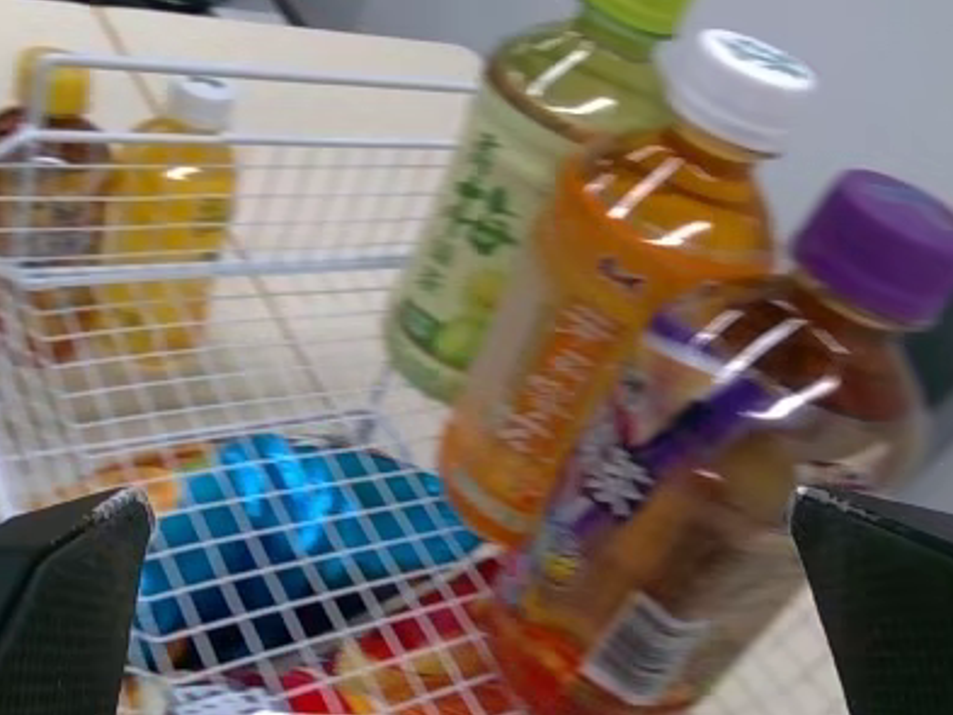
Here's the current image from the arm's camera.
If both were identical tools, which would look smaller to this wrist camera, the yellow bottle at <170, 212> or the green-capped bottle at <571, 83>?
A. the yellow bottle B. the green-capped bottle
A
With the photo rotated by one half turn, is the white cap at <735, 86> to the left or right of the yellow bottle at <170, 212>?
A. left B. right
A
A speaker who always confuses left and right asks for 'the right one' of the white cap at <735, 86> and the yellow bottle at <170, 212> in this picture. Which do they actually want, the yellow bottle at <170, 212> or the white cap at <735, 86>?
A. the white cap B. the yellow bottle
B
If they were exactly equal in size, which would fill more of the frame: the yellow bottle at <170, 212> or the white cap at <735, 86>?
A. the yellow bottle B. the white cap
B
